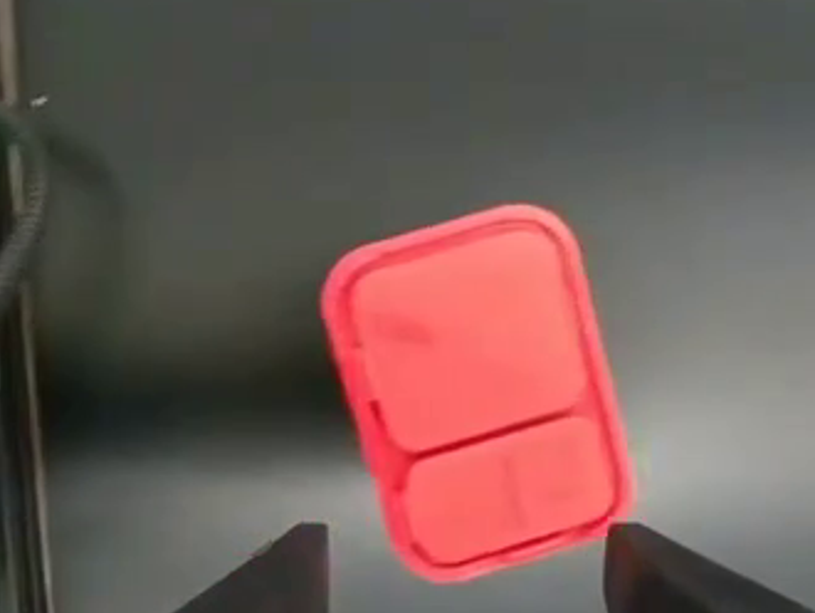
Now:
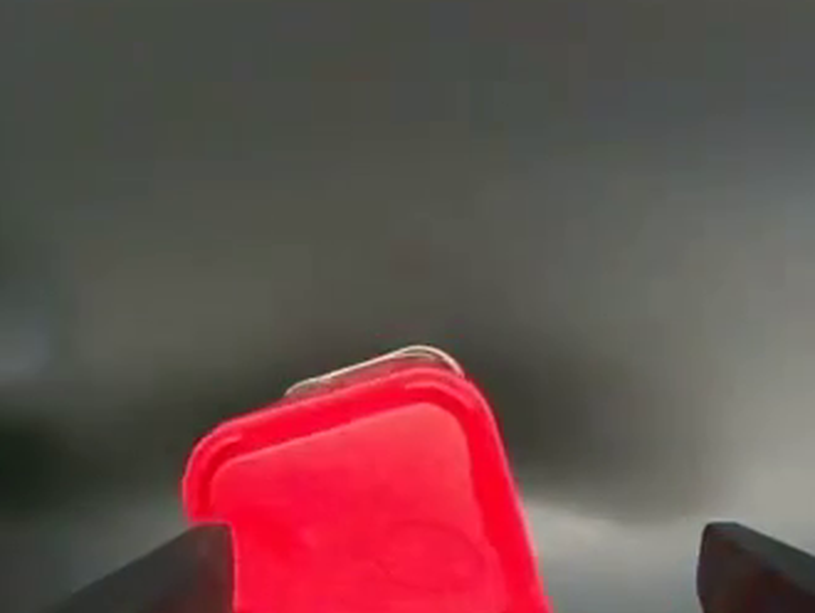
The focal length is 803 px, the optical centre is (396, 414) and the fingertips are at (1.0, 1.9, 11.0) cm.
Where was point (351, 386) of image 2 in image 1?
[468, 218]
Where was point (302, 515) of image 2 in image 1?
[428, 316]
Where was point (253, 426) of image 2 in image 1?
[387, 248]
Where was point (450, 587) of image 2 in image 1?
[541, 377]
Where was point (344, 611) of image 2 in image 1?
[457, 397]
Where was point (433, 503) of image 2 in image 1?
[531, 310]
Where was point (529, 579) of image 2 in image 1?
[599, 376]
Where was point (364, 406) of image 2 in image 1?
[479, 233]
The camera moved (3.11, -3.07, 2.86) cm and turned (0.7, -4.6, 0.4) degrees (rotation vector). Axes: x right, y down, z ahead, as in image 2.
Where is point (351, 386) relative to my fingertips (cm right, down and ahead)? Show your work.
In image 1: (468, 218)
Lens distortion: small
Corrected for the turn = (468, 218) rotated by (-0.7, 4.6, -0.4) degrees = (532, 226)
Parallax in x = 532 - 351 = 181 px
Pixels from centre = 532 - 396 = 136 px
Depth = (focal length · move right - pixels from centre · move ahead) / parallax = (803 · 3.11 - 136 · 2.86) / 181 = (2497.33 - 388.96) / 181 = 2108.37 / 181 = 11.6 cm
Right of the camera = (x - centre x) · depth / focal length = (351 - 396) · 11.6 / 803 = -0.7 cm
Down from the camera = (y - centre y) · depth / focal length = (386 - 414) · 11.6 / 803 = -0.4 cm
From the fingertips = (right, down, depth) - fingertips = (-0.7, -0.4, 11.6) - (1.0, 1.9, 11.0) = (-1.7, -2.3, 0.6) cm
Between the fingers? no
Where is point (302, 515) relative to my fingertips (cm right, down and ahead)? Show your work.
In image 1: (428, 316)
Lens distortion: small
Corrected for the turn = (428, 316) rotated by (-0.7, 4.6, -0.4) degrees = (492, 325)
Parallax in x = 492 - 302 = 190 px
Pixels from centre = 492 - 396 = 96 px
Depth = (focal length · move right - pixels from centre · move ahead) / parallax = (803 · 3.11 - 96 · 2.86) / 190 = (2497.33 - 274.56) / 190 = 2222.77 / 190 = 11.7 cm
Right of the camera = (x - centre x) · depth / focal length = (302 - 396) · 11.7 / 803 = -1.4 cm
Down from the camera = (y - centre y) · depth / focal length = (515 - 414) · 11.7 / 803 = 1.5 cm
From the fingertips = (right, down, depth) - fingertips = (-1.4, 1.5, 11.7) - (1.0, 1.9, 11.0) = (-2.4, -0.4, 0.7) cm
Between the fingers? maybe
